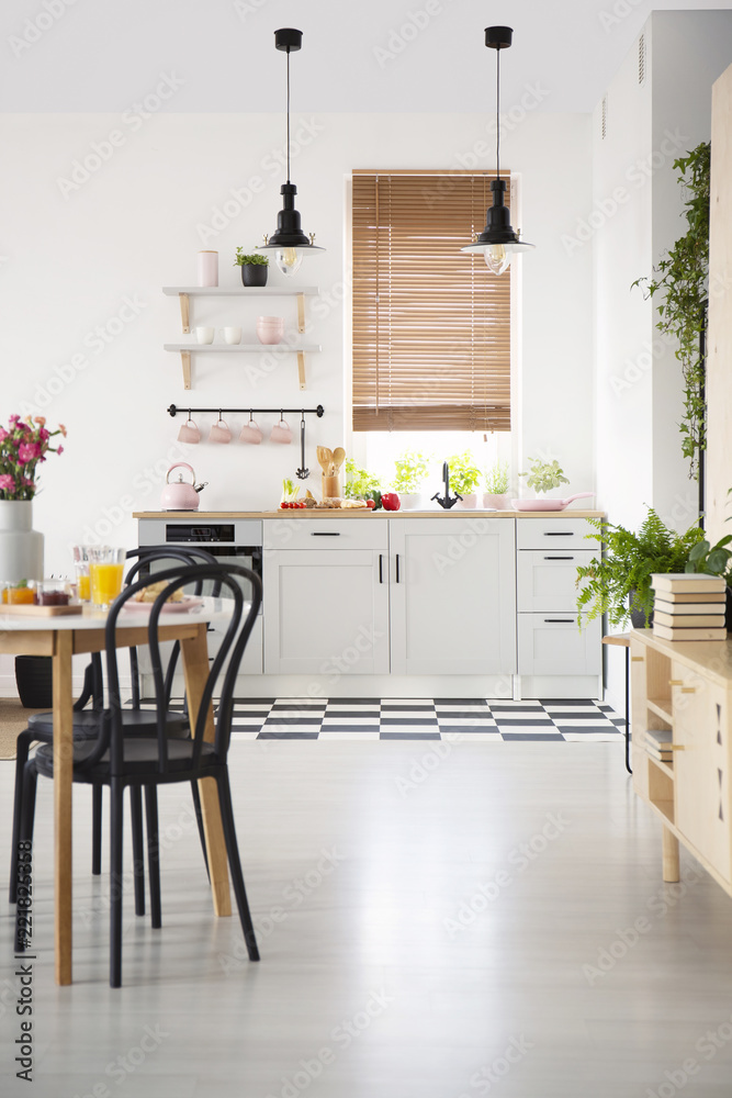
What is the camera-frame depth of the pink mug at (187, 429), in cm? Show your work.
Edge pixels: (190, 411), (190, 444)
Physical size across the view ≈ 17.1 cm
Apparent size = 444 − 411 = 33 px
Focal length ≈ 1020 px
Distance from the camera = focal length × physical size ÷ apparent size = 1020 × 17.1 ÷ 33 = 528.5 cm
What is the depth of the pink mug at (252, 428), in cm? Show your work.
Edge pixels: (250, 412), (250, 444)
Physical size across the view ≈ 16.7 cm
Apparent size = 444 − 412 = 32 px
Distance from the camera = focal length × physical size ÷ apparent size = 1020 × 16.7 ÷ 32 = 532.3 cm
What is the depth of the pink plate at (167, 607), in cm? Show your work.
Edge pixels: (123, 608), (203, 603)
Physical size across the view ≈ 18.9 cm
Apparent size = √((203 − 123)² + (608 − 603)²) = 80 px
Distance from the camera = focal length × physical size ÷ apparent size = 1020 × 18.9 ÷ 80 = 241.0 cm
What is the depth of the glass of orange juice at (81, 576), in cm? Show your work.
Edge pixels: (79, 546), (86, 601)
Physical size across the view ≈ 14.4 cm
Apparent size = √((86 − 79)² + (601 − 546)²) = 55 px
Distance from the camera = focal length × physical size ÷ apparent size = 1020 × 14.4 ÷ 55 = 267.1 cm
